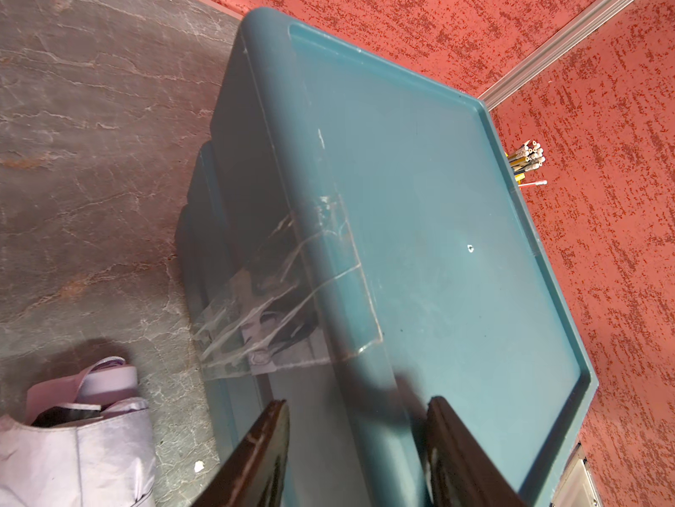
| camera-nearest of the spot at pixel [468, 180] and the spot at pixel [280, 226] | The spot at pixel [280, 226]. |
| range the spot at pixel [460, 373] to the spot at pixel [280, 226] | 0.09 m. |
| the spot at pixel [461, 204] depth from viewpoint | 0.16 m. |
